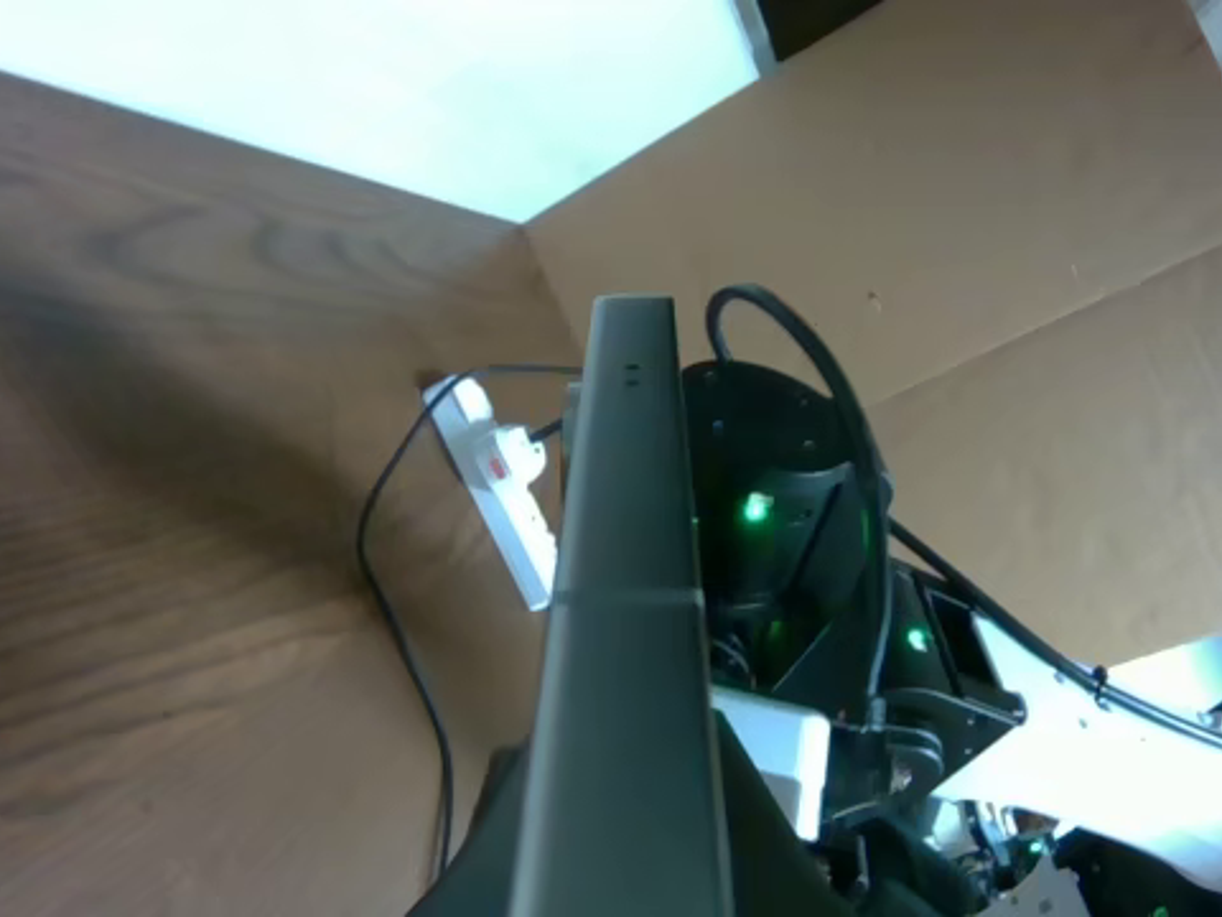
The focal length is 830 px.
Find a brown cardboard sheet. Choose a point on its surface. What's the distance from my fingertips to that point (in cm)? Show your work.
Where the fingertips would meet: at (649, 752), depth ~ 9.5 cm
Brown cardboard sheet: at (1146, 462), depth ~ 91.3 cm
Forward = object depth - fingertip depth = 91.3 - 9.5 = 81.8 cm
Right of the fingertips ~ 54.4 cm
Down from the fingertips ~ -3.1 cm
Distance = sqrt(forward**2 + right**2 + down**2) = sqrt(81.8**2 + 54.4**2 + (-3.1)**2) = 98.3 cm
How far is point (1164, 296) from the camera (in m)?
0.880
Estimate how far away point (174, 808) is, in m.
0.352
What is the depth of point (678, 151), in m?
0.996
